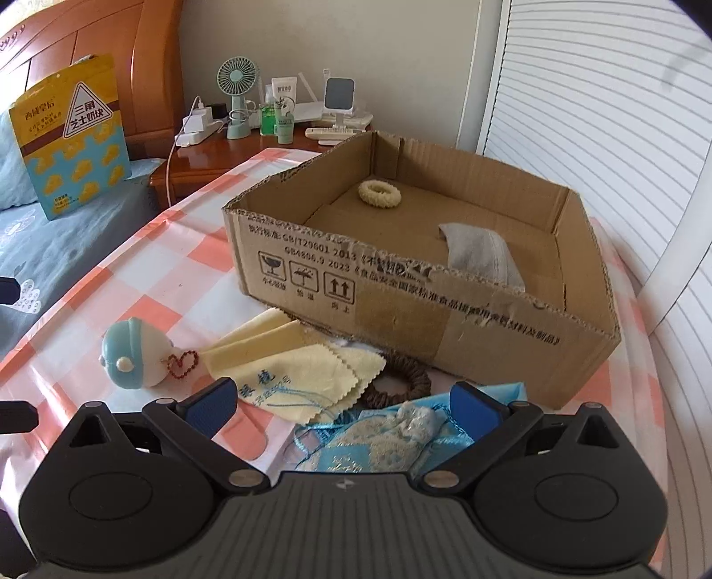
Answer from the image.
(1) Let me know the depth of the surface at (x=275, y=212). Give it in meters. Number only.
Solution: 0.253
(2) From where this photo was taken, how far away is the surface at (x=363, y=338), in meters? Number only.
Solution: 0.220
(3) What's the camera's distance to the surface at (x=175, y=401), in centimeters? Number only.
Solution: 9.8
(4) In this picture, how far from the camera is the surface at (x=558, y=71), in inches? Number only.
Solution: 16.8
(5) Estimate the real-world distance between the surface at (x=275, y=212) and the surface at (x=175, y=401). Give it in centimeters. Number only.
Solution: 18.8
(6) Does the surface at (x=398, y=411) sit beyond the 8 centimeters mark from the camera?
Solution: Yes.
